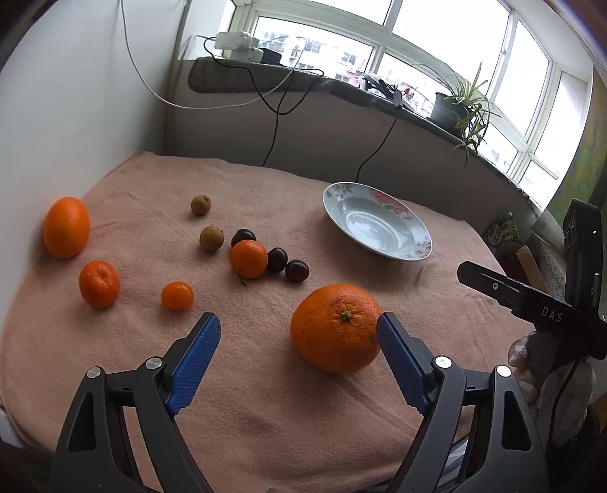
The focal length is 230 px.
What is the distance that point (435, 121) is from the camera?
21.32 inches

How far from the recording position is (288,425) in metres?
0.13

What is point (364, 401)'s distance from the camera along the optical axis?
155 millimetres

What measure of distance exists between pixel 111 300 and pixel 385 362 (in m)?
0.25

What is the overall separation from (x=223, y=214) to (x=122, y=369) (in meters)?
0.22

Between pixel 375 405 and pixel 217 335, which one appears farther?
pixel 375 405

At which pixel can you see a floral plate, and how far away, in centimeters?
(413,248), 30.6 centimeters

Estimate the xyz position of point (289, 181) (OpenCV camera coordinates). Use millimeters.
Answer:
(-15, -117, 378)

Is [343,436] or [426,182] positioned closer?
[343,436]

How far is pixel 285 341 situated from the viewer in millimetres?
182

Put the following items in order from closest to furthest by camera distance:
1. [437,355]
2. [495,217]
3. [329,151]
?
1. [437,355]
2. [329,151]
3. [495,217]

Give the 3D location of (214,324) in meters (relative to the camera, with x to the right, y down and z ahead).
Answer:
(-0.042, 0.036, 0.107)

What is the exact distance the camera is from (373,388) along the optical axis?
0.544ft

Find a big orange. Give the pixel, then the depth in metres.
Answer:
[335,328], 0.148 metres

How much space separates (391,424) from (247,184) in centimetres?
35.6

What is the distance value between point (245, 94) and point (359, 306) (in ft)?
1.59

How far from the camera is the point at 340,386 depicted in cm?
16.2

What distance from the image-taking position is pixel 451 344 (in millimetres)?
216

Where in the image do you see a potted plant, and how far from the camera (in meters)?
(461, 102), 0.423 meters

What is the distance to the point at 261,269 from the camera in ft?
0.70
